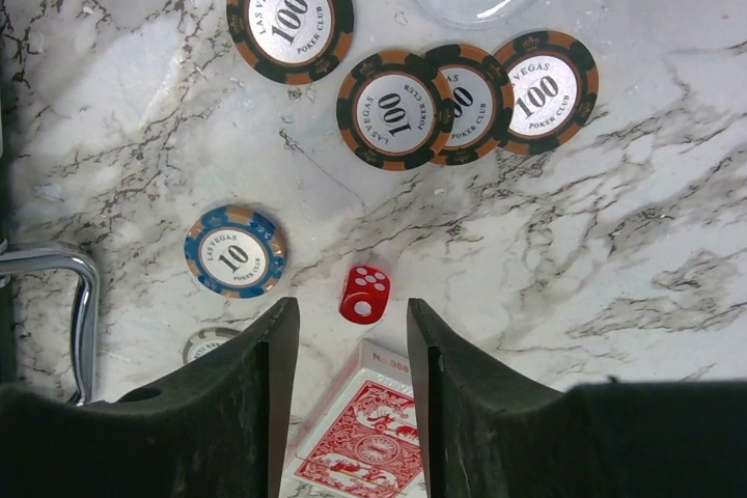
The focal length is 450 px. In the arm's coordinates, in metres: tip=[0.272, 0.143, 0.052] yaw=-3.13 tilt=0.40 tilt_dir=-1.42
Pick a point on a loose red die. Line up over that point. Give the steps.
Loose red die: at (365, 294)
Going straight down, the gripper lands at: (364, 251)
Gap right in the image ≈ 0.001 m
Gap up in the image ≈ -0.011 m
Image right, in the arm's axes = (cos(yaw), sin(yaw)) = (cos(-3.13), sin(-3.13)) = (-1.000, -0.012)
Image up, in the arm's axes = (-sin(yaw), cos(yaw)) = (0.012, -1.000)
Move = gap right × image right + gap up × image up = 0.001 × (-1.000, -0.012) + (-0.011) × (0.012, -1.000) = (-0.001, 0.011) m
Goal = tip + move = (0.272, 0.143) + (-0.001, 0.011) = (0.271, 0.154) m
Distance to move = √((-0.001)² + 0.011²) = 0.011 m
Lined up to begin with (within 0.02 m)? 0.011 < 0.02, so yes
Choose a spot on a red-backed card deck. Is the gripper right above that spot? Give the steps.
Red-backed card deck: at (369, 436)
Going straight down, the gripper lands at: (364, 251)
Gap right in the image ≈ 0.002 m
Gap up in the image ≈ -0.093 m
Image right, in the arm's axes = (cos(yaw), sin(yaw)) = (cos(-3.13), sin(-3.13)) = (-1.000, -0.012)
Image up, in the arm's axes = (-sin(yaw), cos(yaw)) = (0.012, -1.000)
Move = gap right × image right + gap up × image up = 0.002 × (-1.000, -0.012) + (-0.093) × (0.012, -1.000) = (-0.003, 0.093) m
Goal = tip + move = (0.272, 0.143) + (-0.003, 0.093) = (0.269, 0.236) m
Distance to move = √((-0.003)² + 0.093²) = 0.093 m
Lined up (within 0.02 m)? 0.093 ≥ 0.02, so no
